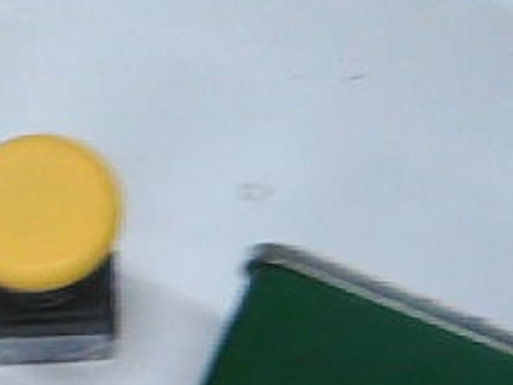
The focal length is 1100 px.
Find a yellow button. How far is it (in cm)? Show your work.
Position in the image: (37, 208)
Edges: (39, 136), (39, 291)
Size in the image = 291 - 136 = 155 px
True size: about 3.7 cm
Distance = focal length * true size / size in the image = 1100 * 3.7 / 155 = 26.3 cm
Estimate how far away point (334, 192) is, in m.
0.349
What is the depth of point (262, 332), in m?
0.259
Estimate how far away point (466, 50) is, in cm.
37.1
